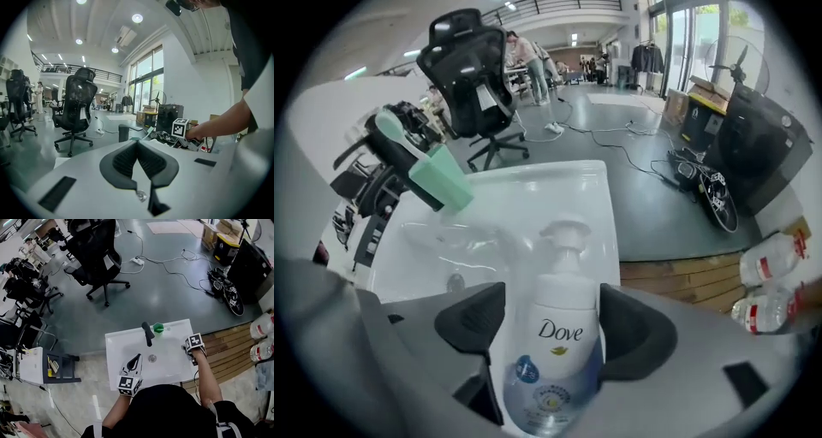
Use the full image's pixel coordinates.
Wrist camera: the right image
the point at [606, 207] to the white sink at [531, 201] straight line: 4.0 in
lens-to-white sink at [531, 201] distance: 7.0 in
sensor-to-point at [452, 209] distance: 8.0 in
depth to the point at [531, 171]: 7.8 in
camera-to-point at [648, 182] distance: 30.9 in
estimated depth of the point at [434, 225]: 8.1 in
direct distance the point at [434, 225]–the point at [531, 171]: 8.6 in
farther item, the point at [606, 207] vs the point at [613, 152]: The point at [613, 152]
